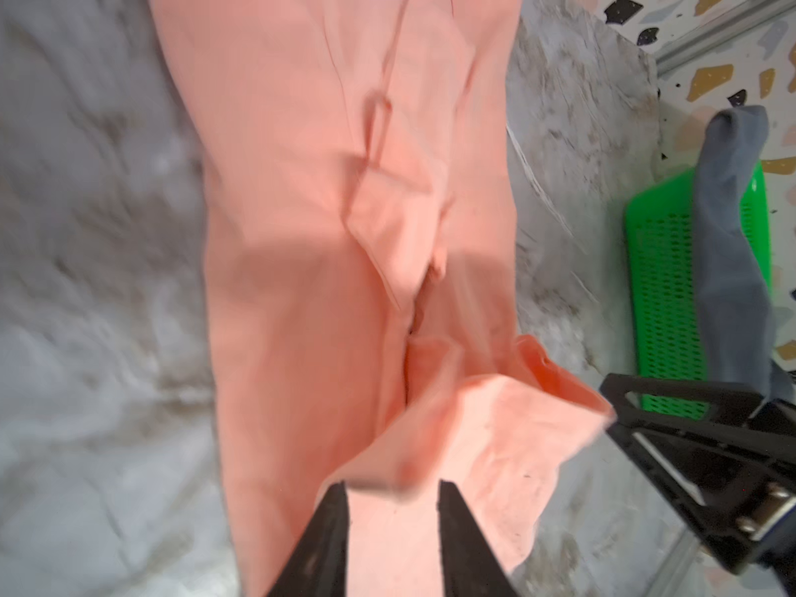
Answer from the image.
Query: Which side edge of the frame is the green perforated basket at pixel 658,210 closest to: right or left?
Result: Right
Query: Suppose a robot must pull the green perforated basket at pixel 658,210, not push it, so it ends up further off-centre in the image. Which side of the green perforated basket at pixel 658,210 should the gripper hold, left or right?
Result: Right
